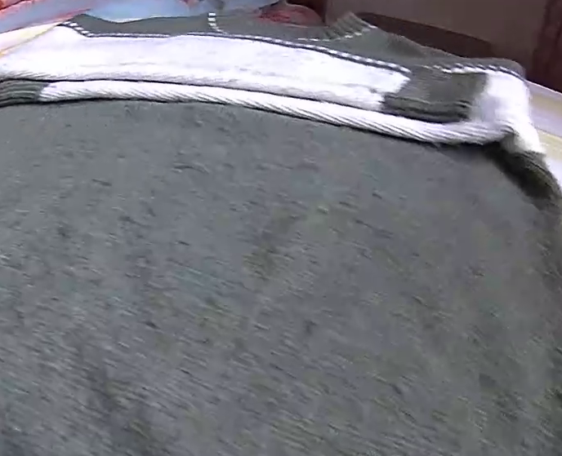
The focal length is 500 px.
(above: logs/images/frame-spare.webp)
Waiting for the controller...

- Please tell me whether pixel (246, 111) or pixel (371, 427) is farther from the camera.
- Pixel (246, 111).
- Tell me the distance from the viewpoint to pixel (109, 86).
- About 290 millimeters.
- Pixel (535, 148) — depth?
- About 241 millimeters.
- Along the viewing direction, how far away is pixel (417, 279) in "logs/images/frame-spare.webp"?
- About 165 millimeters.
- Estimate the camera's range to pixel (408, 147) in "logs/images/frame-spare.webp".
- About 249 millimeters.
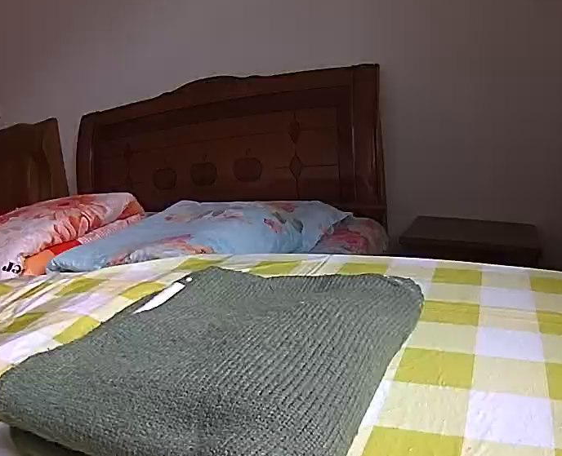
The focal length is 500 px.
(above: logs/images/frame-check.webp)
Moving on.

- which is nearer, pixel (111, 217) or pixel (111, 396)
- Pixel (111, 396).
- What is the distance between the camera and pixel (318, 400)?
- About 219 millimeters.
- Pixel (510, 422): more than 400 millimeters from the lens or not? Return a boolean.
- False
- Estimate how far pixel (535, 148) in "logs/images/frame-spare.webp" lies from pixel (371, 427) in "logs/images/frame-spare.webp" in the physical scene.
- About 193 millimeters.
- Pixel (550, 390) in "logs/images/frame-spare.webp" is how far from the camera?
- About 130 millimeters.
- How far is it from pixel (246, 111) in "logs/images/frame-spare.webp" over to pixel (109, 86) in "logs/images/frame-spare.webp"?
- About 91 millimeters.
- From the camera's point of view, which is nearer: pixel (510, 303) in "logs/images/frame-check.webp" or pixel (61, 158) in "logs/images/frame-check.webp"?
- Pixel (510, 303) in "logs/images/frame-check.webp".
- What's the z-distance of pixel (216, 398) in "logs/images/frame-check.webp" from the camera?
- About 213 millimeters.
